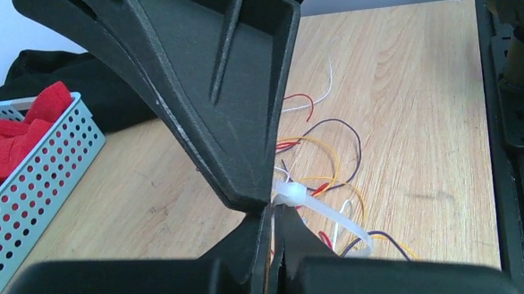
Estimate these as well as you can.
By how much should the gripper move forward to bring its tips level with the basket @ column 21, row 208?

Approx. 0.142 m.

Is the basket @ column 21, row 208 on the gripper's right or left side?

Left.

